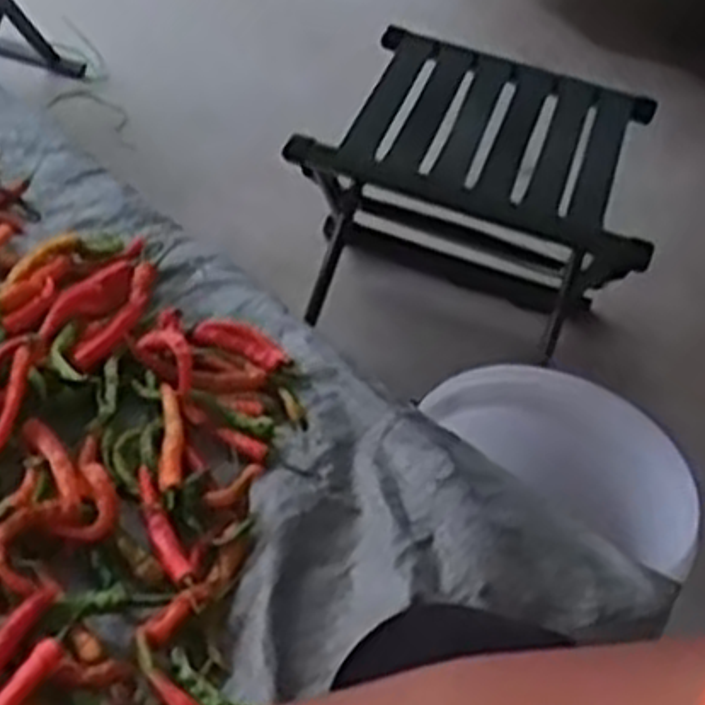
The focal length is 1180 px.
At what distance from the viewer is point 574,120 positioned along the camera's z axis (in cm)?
131.4

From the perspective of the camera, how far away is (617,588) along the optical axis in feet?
2.855

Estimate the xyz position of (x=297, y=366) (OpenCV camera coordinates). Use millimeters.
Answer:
(-45, 11, 948)

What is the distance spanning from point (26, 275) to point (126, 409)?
0.151 metres

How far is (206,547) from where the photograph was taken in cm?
76.6

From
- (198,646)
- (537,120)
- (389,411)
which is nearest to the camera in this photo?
(198,646)

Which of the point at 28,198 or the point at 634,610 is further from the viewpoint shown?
the point at 28,198

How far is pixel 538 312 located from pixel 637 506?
0.510 meters

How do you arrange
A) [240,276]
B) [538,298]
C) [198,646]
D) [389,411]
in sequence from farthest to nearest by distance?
1. [538,298]
2. [240,276]
3. [389,411]
4. [198,646]

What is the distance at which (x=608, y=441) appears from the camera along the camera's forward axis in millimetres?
1121

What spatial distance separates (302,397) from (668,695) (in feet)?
2.110

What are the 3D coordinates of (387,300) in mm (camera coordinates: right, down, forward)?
(46, -70, 1600)

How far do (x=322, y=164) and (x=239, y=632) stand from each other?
65.5 cm

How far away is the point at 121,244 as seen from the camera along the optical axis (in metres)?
1.017

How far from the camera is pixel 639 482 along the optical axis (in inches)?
43.77

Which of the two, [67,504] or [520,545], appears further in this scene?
[520,545]

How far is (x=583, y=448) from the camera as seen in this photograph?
113.6 cm

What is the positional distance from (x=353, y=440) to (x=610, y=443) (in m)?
0.320

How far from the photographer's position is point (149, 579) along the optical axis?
0.739m

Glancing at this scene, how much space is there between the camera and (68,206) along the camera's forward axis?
1047 mm

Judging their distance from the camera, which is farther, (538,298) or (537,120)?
(538,298)

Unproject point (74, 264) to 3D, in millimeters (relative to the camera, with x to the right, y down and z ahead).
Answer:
(-229, -72, 955)

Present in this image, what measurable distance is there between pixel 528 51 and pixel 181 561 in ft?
5.297
